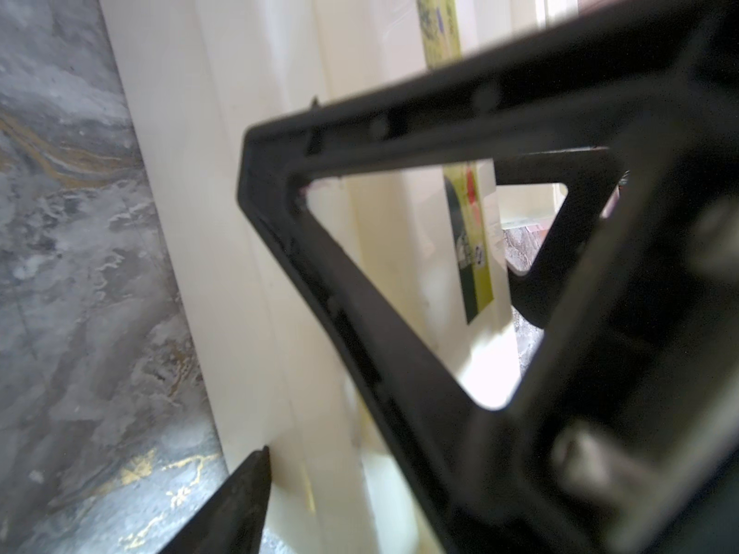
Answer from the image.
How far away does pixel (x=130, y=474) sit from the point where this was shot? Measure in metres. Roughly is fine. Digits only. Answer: 0.10
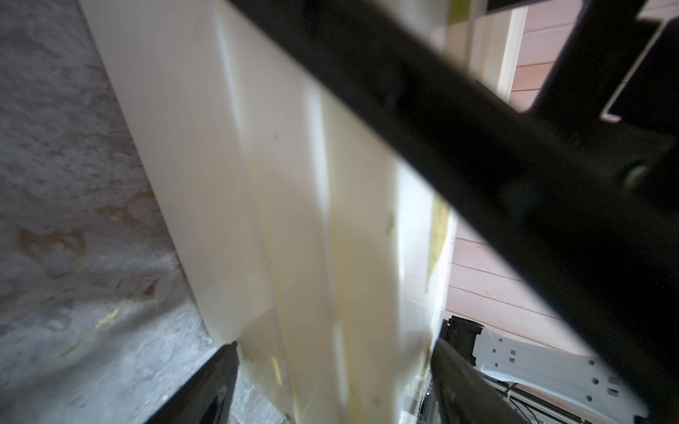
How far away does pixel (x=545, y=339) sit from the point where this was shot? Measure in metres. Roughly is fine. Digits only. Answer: 0.63
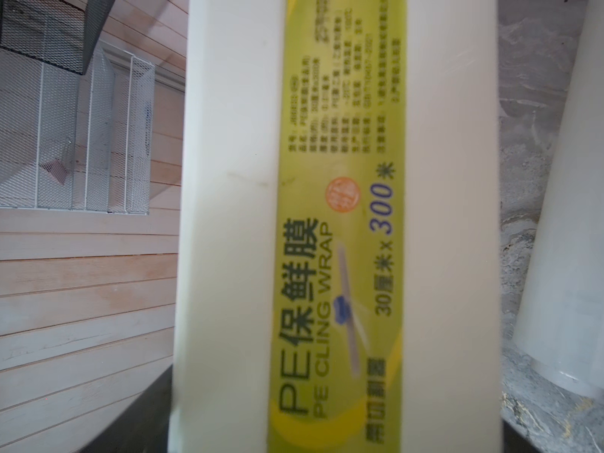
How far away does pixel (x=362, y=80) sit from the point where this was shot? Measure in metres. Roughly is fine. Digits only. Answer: 0.06
